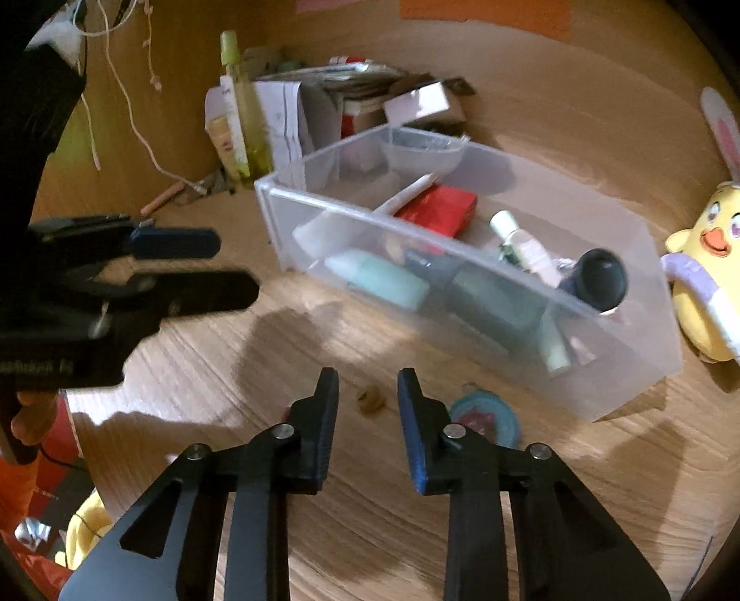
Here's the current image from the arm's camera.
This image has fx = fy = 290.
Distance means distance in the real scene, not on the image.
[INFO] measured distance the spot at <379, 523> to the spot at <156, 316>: 13 centimeters.
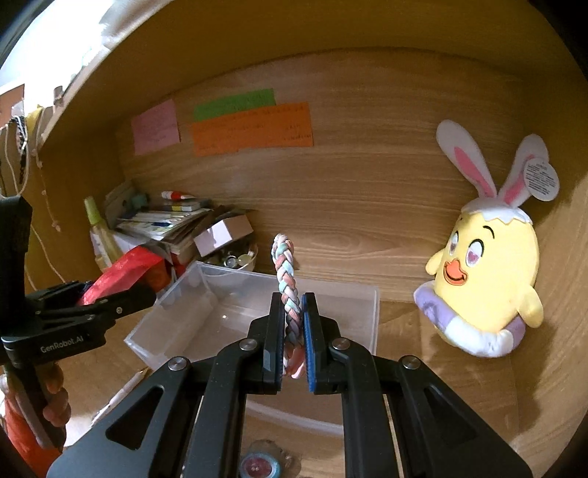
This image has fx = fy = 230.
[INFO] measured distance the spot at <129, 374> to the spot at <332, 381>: 33 centimeters.
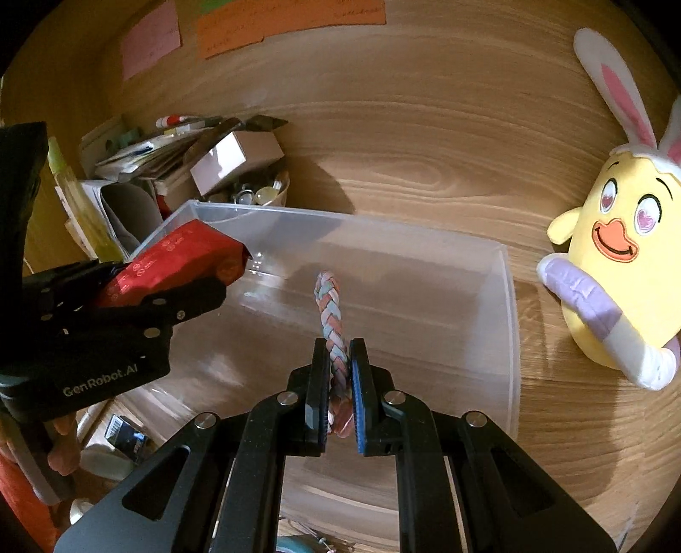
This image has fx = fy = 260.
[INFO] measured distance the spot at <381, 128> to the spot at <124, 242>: 28 centimeters.
